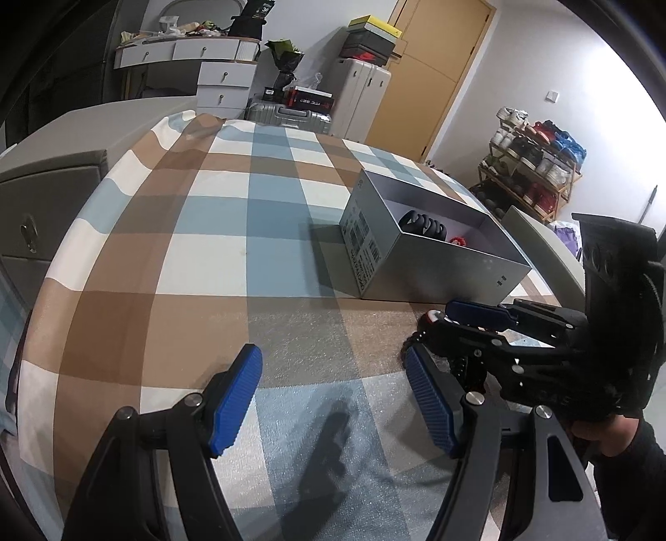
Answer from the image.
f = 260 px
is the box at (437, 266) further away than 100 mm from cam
yep
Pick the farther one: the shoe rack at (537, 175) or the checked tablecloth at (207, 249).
the shoe rack
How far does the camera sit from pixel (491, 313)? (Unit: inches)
around 6.8 in
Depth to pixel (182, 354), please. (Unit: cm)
around 12.1 cm
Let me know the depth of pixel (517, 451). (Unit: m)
around 0.055 m
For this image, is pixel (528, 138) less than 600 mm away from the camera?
nope
